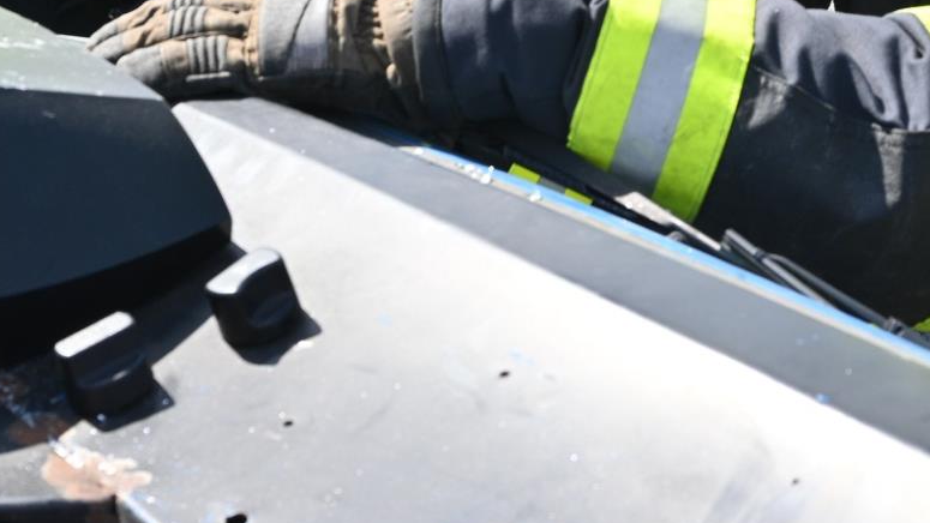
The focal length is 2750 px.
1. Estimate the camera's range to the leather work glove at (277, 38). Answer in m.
About 1.99 metres.
